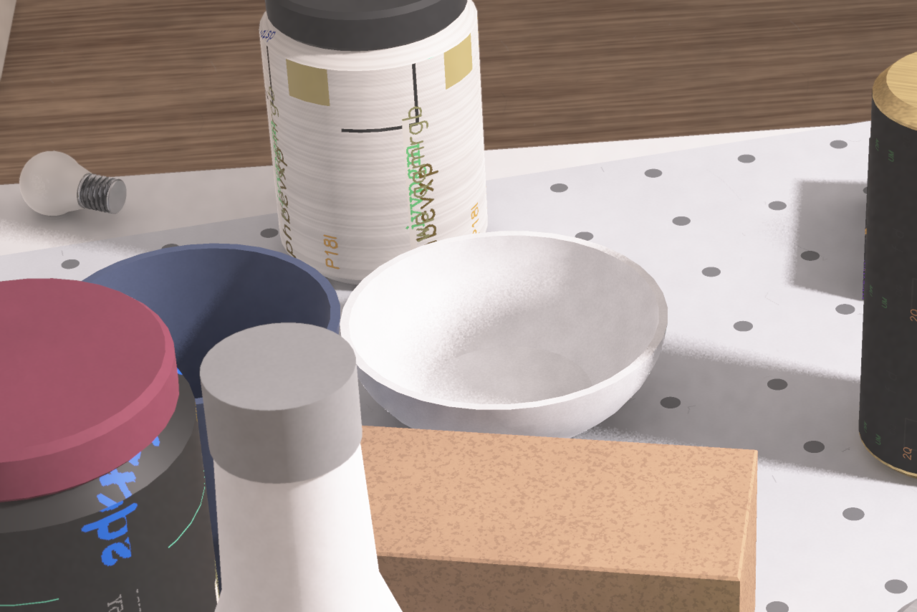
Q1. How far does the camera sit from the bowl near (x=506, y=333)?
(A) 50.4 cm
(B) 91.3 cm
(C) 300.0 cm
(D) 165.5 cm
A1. B

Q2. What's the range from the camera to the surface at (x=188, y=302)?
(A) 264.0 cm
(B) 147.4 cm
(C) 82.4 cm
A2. C

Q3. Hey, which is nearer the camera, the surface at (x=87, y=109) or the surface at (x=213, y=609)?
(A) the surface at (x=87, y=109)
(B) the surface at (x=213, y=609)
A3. B

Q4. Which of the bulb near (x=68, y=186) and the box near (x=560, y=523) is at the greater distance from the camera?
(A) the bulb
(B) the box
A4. A

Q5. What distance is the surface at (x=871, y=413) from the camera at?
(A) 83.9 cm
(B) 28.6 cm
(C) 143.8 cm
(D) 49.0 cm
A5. A

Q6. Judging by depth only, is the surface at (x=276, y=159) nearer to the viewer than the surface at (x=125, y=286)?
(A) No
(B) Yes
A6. A

